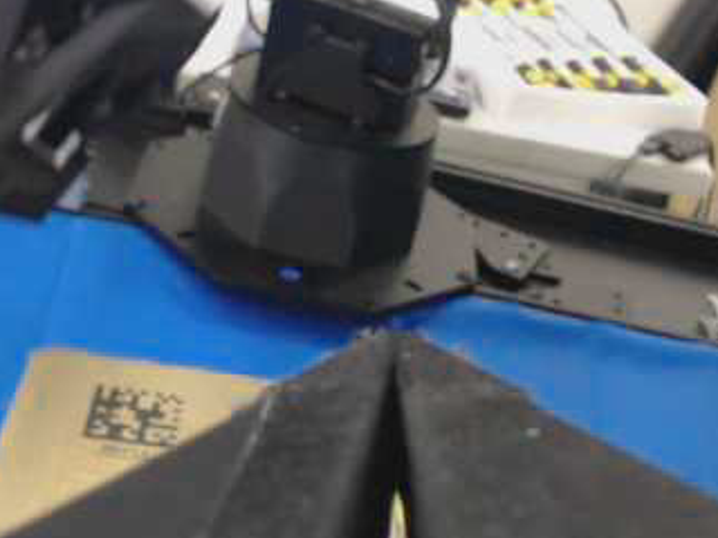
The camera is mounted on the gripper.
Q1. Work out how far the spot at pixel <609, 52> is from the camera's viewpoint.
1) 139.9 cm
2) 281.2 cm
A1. 1)

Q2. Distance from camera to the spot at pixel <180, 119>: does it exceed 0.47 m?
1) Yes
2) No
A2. 1)

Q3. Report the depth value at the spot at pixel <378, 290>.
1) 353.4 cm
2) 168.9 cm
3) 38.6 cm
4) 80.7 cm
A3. 4)

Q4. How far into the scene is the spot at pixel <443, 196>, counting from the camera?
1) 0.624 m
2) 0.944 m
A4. 2)

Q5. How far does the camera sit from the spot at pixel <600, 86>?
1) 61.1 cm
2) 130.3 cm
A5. 2)

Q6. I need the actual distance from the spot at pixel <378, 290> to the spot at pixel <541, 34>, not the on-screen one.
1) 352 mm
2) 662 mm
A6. 2)

